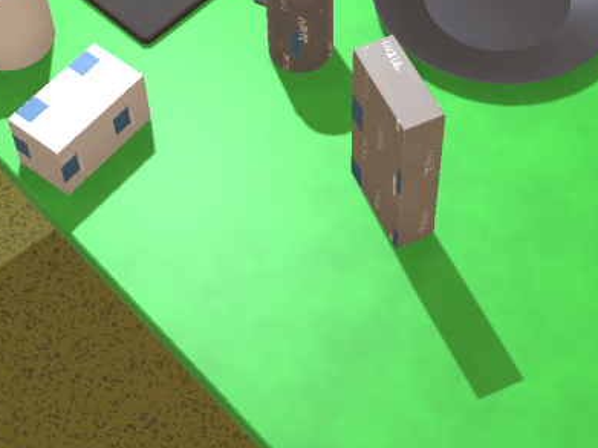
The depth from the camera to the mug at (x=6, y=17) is 1.40 m.
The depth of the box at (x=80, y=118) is 1.35 m.
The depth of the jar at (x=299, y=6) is 1.37 m.
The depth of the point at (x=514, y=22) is 1.48 m.
